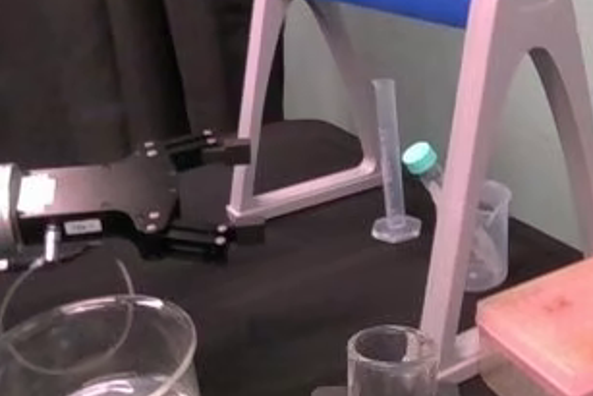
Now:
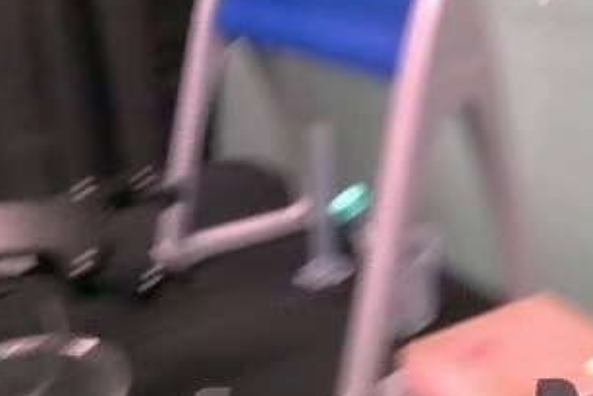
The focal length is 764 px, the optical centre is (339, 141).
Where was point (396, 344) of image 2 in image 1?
[470, 300]
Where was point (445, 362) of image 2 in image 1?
[522, 318]
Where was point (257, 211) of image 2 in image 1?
[322, 171]
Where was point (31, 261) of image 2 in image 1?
[96, 225]
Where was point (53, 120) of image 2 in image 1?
[120, 88]
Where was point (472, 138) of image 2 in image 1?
[545, 85]
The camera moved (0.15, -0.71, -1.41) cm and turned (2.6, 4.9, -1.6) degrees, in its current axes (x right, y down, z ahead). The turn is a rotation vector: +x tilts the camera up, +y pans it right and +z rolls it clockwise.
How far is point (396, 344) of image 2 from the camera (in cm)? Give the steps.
Match in image 1: (470, 300)
Lens distortion: small
Corrected for the turn = (470, 300) rotated by (-2.6, -4.9, 1.6) degrees = (400, 337)
Disparity in y = 337 - 344 = -7 px, too small to triangulate
Depth by eye: about 55.2 cm
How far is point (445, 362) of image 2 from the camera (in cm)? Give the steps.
Match in image 1: (522, 318)
Lens distortion: small
Corrected for the turn = (522, 318) rotated by (-2.6, -4.9, 1.6) degrees = (450, 356)
Disparity in y = 356 - 362 = -6 px, too small to triangulate
Depth by eye: about 43.8 cm
